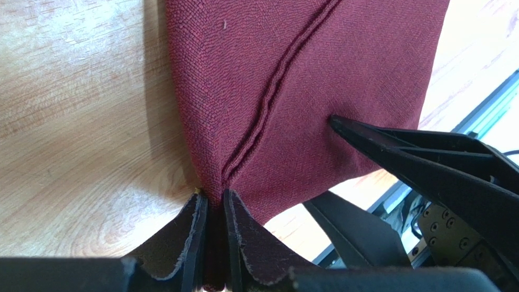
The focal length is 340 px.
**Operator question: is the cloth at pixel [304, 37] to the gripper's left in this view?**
no

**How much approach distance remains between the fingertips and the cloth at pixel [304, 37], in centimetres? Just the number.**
6.6

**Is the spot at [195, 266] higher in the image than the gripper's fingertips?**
no

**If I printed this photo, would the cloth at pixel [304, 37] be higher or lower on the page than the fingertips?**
higher

